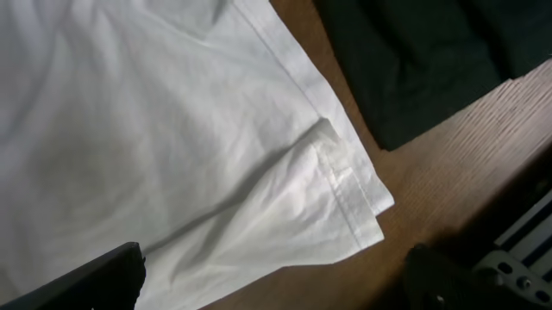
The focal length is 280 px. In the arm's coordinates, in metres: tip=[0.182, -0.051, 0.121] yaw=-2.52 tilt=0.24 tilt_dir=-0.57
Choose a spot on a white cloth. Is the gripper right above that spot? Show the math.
White cloth: at (183, 150)
Spot straight below the gripper: (289, 164)
Gap right in the image ≈ -0.088 m
Gap up in the image ≈ 0.010 m
Image right, in the arm's axes = (cos(yaw), sin(yaw)) = (cos(-2.52), sin(-2.52)) = (-0.813, -0.582)
Image up, in the arm's axes = (-sin(yaw), cos(yaw)) = (0.582, -0.813)
Move = gap right × image right + gap up × image up = -0.088 × (-0.813, -0.582) + 0.010 × (0.582, -0.813) = (0.077, 0.043) m
Target = tip + move = (0.182, -0.051) + (0.077, 0.043) = (0.259, -0.008) m
Distance to move = √(0.077² + 0.043²) = 0.088 m
Lined up (within 0.02 m)? 0.088 ≥ 0.02, so no
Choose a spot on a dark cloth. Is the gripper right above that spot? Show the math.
Dark cloth: at (423, 64)
Spot straight below the gripper: (289, 164)
Gap right in the image ≈ 0.092 m
Gap up in the image ≈ 0.077 m
Image right, in the arm's axes = (cos(yaw), sin(yaw)) = (cos(-2.52), sin(-2.52)) = (-0.813, -0.582)
Image up, in the arm's axes = (-sin(yaw), cos(yaw)) = (0.582, -0.813)
Move = gap right × image right + gap up × image up = 0.092 × (-0.813, -0.582) + 0.077 × (0.582, -0.813) = (-0.030, -0.116) m
Target = tip + move = (0.182, -0.051) + (-0.030, -0.116) = (0.152, -0.167) m
Distance to move = √((-0.030)² + (-0.116)²) = 0.120 m
Lined up (within 0.02 m)? 0.120 ≥ 0.02, so no
